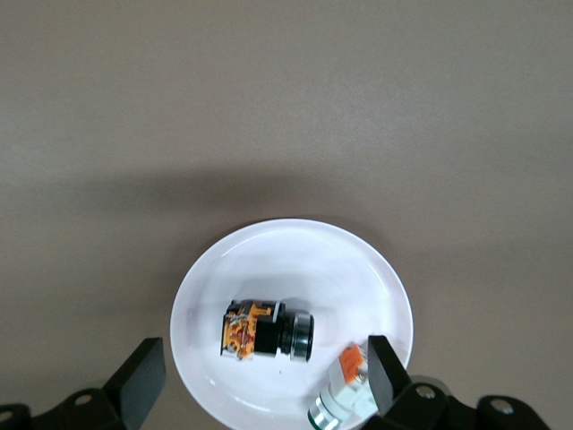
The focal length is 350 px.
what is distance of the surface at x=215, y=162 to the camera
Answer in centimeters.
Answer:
25.9 centimeters.
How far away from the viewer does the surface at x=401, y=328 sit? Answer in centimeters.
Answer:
26.9 centimeters.
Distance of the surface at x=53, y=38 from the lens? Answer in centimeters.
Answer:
24.3 centimeters.
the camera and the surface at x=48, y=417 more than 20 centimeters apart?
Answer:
No.
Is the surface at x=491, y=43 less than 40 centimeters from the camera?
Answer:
Yes.
